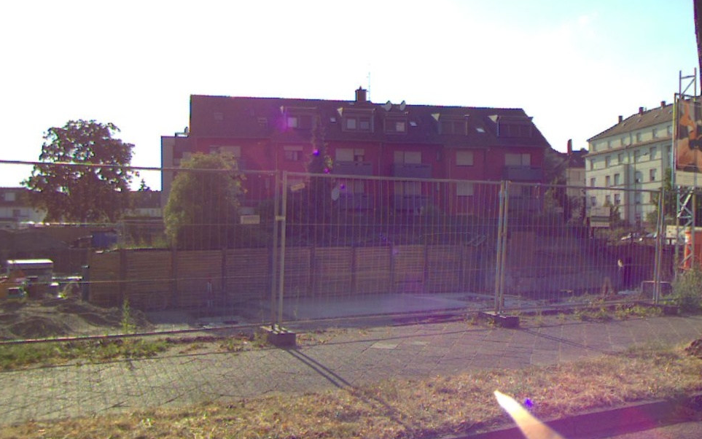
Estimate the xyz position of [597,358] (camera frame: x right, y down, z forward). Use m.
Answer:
(2.53, 1.37, 7.32)

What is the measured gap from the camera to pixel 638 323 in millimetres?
9908

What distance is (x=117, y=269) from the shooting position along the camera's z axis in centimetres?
4129

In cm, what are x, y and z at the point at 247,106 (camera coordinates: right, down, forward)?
(-948, -994, 6590)

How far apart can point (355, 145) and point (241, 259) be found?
23.3 meters

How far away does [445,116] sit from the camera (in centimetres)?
6837

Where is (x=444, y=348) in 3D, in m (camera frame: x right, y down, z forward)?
(1.04, 1.38, 8.00)

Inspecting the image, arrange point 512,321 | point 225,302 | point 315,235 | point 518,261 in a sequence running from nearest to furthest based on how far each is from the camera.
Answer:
point 512,321
point 225,302
point 315,235
point 518,261

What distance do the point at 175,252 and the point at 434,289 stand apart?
16608mm

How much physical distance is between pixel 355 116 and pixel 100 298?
104 feet

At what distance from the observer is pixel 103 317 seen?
32.1 meters

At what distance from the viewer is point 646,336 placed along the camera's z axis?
8.24 m

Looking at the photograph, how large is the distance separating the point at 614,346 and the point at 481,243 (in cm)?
4720

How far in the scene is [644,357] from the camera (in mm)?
7232

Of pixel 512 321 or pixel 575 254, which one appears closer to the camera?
pixel 512 321

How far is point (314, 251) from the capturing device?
47.3 m

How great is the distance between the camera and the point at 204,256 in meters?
43.7

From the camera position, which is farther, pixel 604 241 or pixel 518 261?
pixel 604 241

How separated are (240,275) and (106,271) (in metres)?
7.95

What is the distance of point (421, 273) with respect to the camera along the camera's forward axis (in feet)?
168

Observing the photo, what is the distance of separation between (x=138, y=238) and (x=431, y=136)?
33019 mm

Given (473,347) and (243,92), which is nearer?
(473,347)

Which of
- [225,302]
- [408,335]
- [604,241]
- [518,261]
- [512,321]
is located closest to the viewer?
[408,335]
